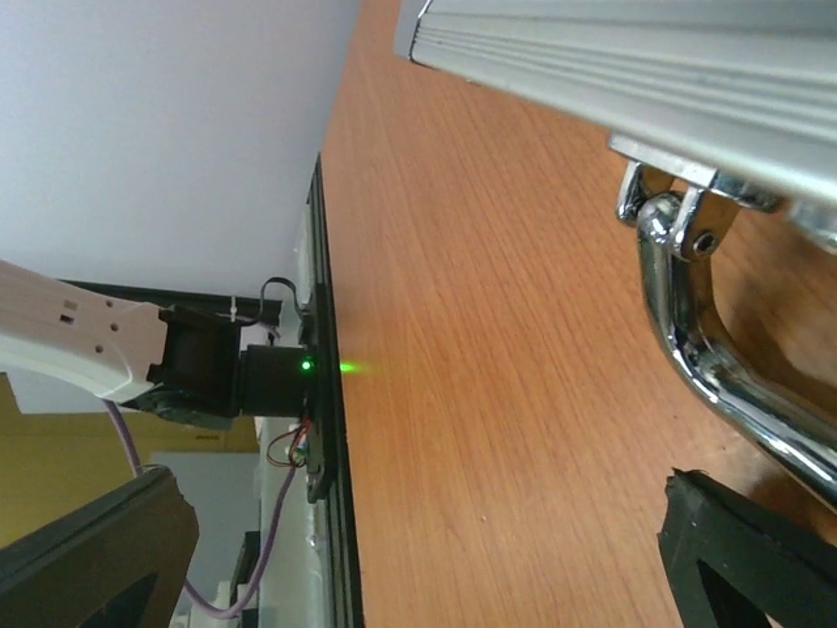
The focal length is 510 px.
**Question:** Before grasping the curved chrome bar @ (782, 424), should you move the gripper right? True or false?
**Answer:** True.

